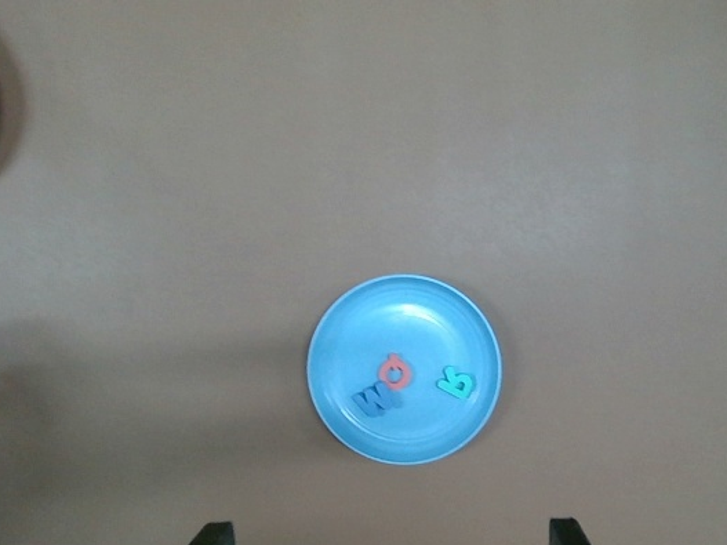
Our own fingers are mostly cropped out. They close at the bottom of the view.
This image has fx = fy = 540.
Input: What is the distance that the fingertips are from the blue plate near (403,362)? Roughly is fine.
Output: 40 cm in a straight line.
